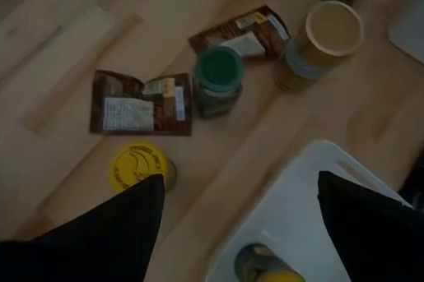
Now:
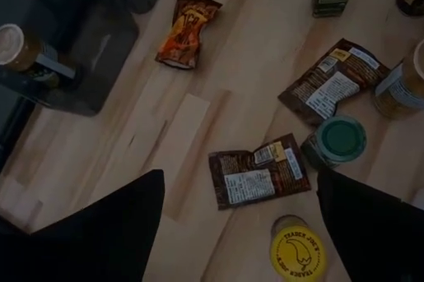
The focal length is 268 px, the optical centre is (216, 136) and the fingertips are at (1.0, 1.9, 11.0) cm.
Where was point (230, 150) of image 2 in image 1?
[121, 74]
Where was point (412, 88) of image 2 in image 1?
[302, 51]
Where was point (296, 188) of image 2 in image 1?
[176, 130]
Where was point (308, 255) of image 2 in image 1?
[148, 171]
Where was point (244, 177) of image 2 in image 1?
[125, 104]
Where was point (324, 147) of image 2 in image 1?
[202, 75]
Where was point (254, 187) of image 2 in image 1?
[133, 117]
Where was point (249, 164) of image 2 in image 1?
[136, 92]
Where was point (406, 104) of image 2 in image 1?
[297, 72]
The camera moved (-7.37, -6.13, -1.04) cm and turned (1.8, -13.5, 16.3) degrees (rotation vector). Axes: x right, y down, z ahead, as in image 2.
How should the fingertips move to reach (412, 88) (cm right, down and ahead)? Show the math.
Same point in image 1: (302, 51)
Lens distortion: small
Without the rotation = (302, 51) rotated by (-1.8, 13.5, -16.3) degrees = (346, 20)
Parallax in y = 20 − 88 = -68 px
Pixels from centre = 20 − 136 = -116 px
Depth = (focal length × move down − pixels from centre × move ahead) / parallax = (268 × (-6.13) − (-116) × (-1.04)) / (-68) = (-1642.84 − 120.64) / (-68) = -1763.48 / (-68) = 25.9 cm
Right of the camera ≈ 19.2 cm
Down from the camera ≈ -4.7 cm
Offset = (right, down, depth) − fingertips = (19.2, -4.7, 25.9) − (1.0, 1.9, 11.0) = (18.2, -6.6, 14.9) cm
Would the fingertips close on that exact spot? no
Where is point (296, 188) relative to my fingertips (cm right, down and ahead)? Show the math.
Same point in image 1: (176, 130)
Lens distortion: small
Without the rotation = (176, 130) rotated by (-1.8, 13.5, -16.3) degrees = (240, 141)
Parallax in x = 240 − 296 = -56 px
Pixels from centre = 240 − 216 = 24 px
Depth = (focal length × move right − pixels from centre × move ahead) / parallax = (268 × (-7.37) − 24 × (-1.04)) / (-56) = (-1975.16 − (-24.96)) / (-56) = -1950.2 / (-56) = 34.8 cm
Right of the camera = (x − centre x) × depth / focal length = (296 − 216) × 34.8 / 268 = 10.4 cm
Down from the camera = (y − centre y) × depth / focal length = (188 − 136) × 34.8 / 268 = 6.8 cm
Offset = (right, down, depth) − fingertips = (10.4, 6.8, 34.8) − (1.0, 1.9, 11.0) = (9.4, 4.9, 23.8) cm
Would the fingertips close on that exact spot? no
